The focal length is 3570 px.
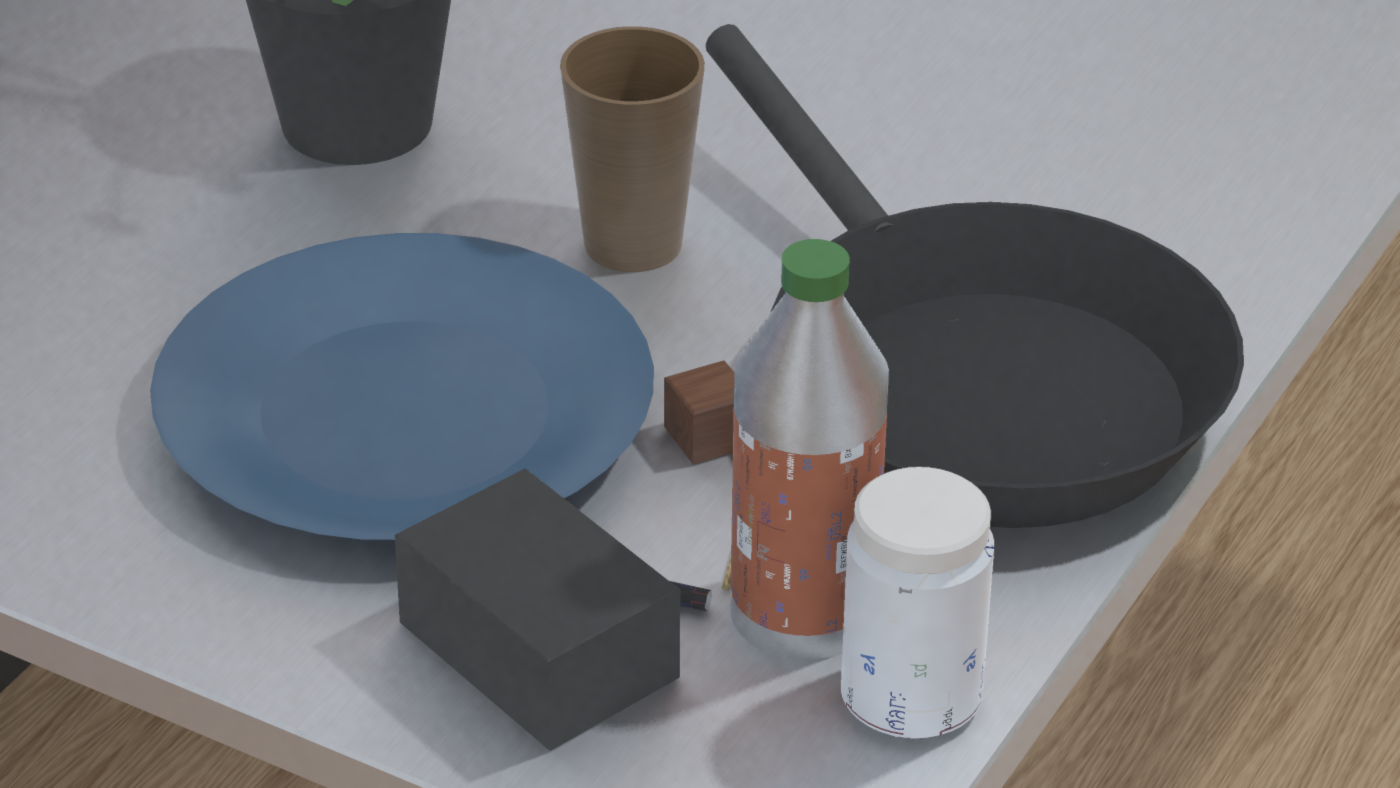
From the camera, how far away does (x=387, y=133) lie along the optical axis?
1.987 meters

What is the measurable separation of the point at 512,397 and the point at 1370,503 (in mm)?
1158

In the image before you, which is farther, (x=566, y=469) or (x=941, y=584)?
(x=566, y=469)

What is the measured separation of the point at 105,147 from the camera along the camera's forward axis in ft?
6.594

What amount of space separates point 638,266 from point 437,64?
177mm

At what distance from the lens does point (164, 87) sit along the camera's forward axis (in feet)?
6.755

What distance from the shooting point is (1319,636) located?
2.675 meters

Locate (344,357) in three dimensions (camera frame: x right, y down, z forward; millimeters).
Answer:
(-184, -19, 1851)

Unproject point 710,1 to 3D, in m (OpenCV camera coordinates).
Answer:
(0.006, -0.235, 2.138)

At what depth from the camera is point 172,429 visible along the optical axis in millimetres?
1775

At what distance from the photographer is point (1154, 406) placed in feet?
5.984

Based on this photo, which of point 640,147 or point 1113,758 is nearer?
point 640,147

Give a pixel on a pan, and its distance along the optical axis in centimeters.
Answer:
(1017, 332), 187.3 centimeters

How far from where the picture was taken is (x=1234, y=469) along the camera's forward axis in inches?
111.46

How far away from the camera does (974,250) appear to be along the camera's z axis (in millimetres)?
1896

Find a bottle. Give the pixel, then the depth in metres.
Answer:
(802, 456), 1.601 metres

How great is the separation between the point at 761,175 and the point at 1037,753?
0.724 m

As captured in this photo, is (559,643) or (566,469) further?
(566,469)

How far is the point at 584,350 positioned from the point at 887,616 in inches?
12.56
